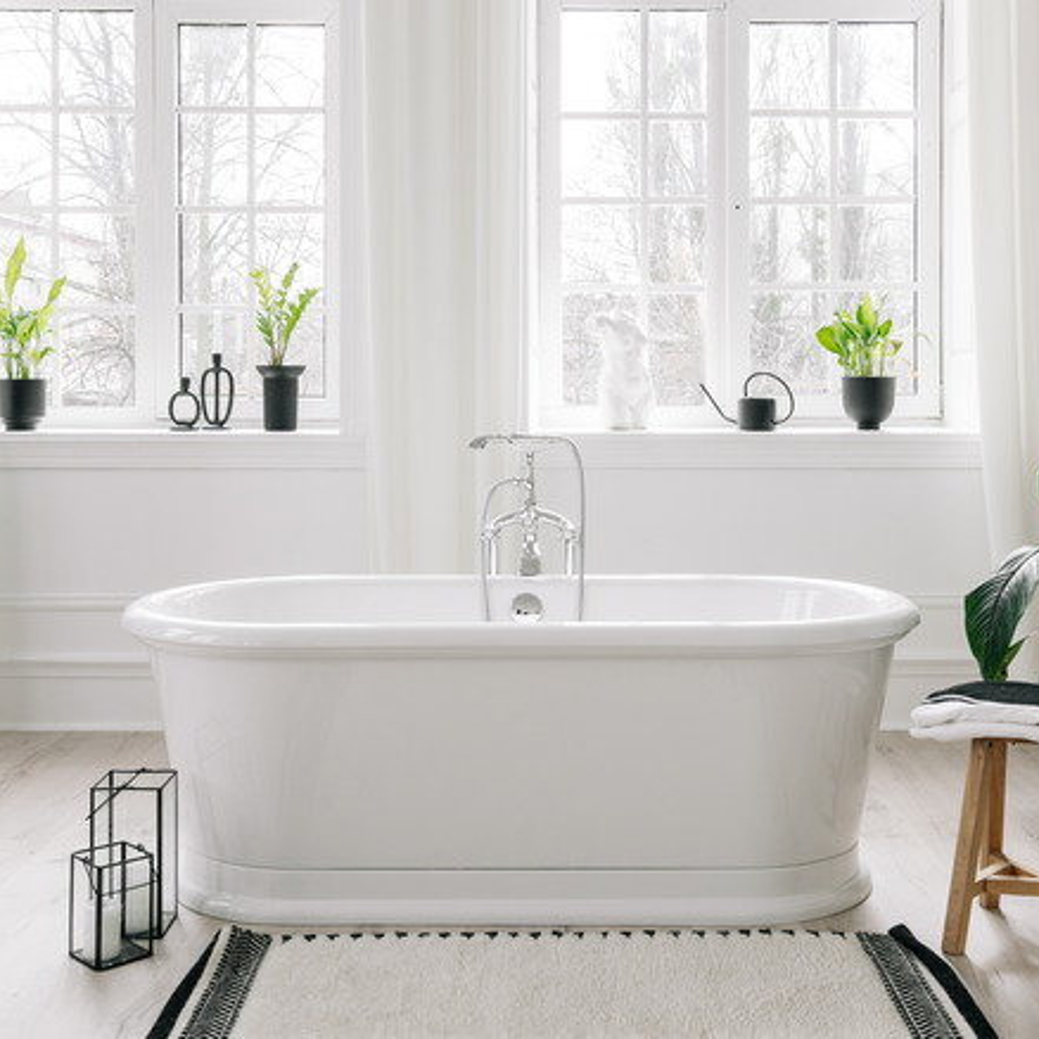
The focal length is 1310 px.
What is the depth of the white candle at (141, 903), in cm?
230.9
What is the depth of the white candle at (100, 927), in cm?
221.9
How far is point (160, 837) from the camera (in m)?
2.865
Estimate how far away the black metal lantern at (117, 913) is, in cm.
224.6
